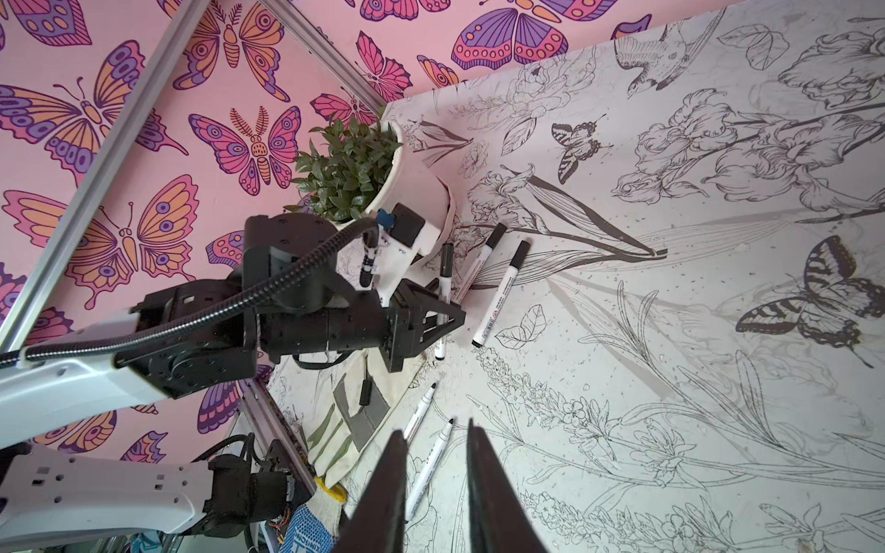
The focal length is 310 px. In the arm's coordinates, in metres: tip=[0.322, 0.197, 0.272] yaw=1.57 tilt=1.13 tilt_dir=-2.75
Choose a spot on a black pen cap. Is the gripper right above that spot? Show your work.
Black pen cap: at (499, 231)
Where the gripper would land: (619, 453)
Gap right in the image ≈ -0.077 m
Gap up in the image ≈ 0.247 m
Image right, in the arm's axes = (cos(yaw), sin(yaw)) = (cos(1.57), sin(1.57)) = (0.001, 1.000)
Image up, in the arm's axes = (-sin(yaw), cos(yaw)) = (-1.000, 0.001)
Move = gap right × image right + gap up × image up = -0.077 × (0.001, 1.000) + 0.247 × (-1.000, 0.001) = (-0.247, -0.077) m
New position = tip + move = (0.322, 0.197) + (-0.247, -0.077) = (0.075, 0.120) m
Distance to move = √((-0.247)² + (-0.077)²) = 0.259 m
Lined up (within 0.02 m)? 0.259 ≥ 0.02, so no
